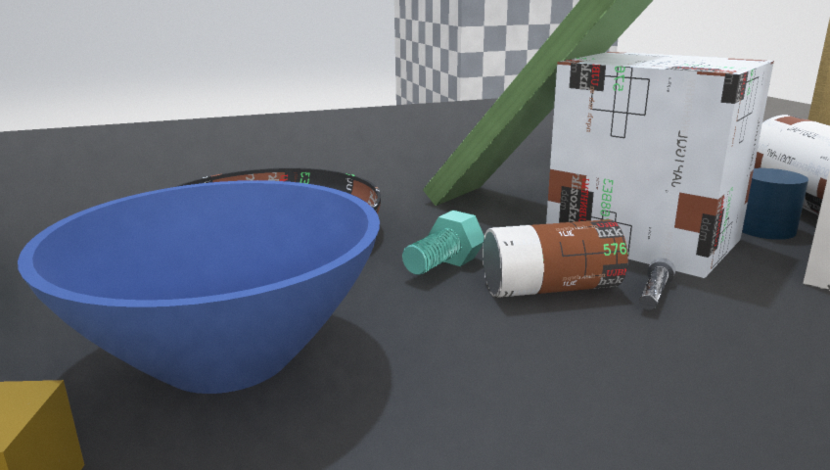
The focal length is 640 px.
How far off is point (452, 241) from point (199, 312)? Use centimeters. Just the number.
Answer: 17
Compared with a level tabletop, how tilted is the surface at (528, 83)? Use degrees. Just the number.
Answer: 90
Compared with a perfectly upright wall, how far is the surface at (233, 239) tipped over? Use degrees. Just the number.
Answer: 34
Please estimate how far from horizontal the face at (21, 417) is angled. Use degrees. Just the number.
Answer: 0
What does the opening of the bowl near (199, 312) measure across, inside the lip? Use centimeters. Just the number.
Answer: 12
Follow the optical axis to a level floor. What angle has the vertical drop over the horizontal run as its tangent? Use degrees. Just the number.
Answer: 21
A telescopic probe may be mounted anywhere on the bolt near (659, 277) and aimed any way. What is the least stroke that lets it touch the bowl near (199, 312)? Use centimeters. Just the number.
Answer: 13
